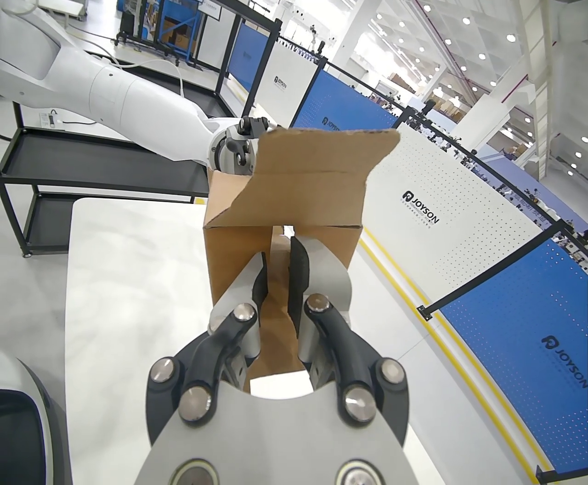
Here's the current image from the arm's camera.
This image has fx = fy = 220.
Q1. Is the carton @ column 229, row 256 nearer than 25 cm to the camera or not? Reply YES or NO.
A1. YES.

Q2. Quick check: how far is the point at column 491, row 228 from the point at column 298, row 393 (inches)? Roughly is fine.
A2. Approximately 69 in.

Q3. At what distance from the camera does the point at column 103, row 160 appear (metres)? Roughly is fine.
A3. Approximately 0.84 m.

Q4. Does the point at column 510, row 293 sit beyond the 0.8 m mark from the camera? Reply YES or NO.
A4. YES.

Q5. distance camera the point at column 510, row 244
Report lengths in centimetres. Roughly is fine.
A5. Approximately 138 cm.

